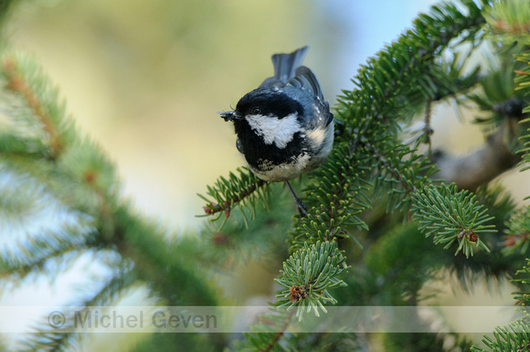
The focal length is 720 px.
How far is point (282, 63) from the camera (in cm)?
40.9
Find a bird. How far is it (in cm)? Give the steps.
Pixel: (283, 124)
Edges: (289, 53), (300, 214)
Size in the image = √((300 − 289)² + (214 − 53)²) = 161 px
True size ≈ 7.5 cm
Distance = focal length × true size / size in the image = 720 × 7.5 / 161 = 33.5 cm
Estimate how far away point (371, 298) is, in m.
0.309
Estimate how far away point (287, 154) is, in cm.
32.7
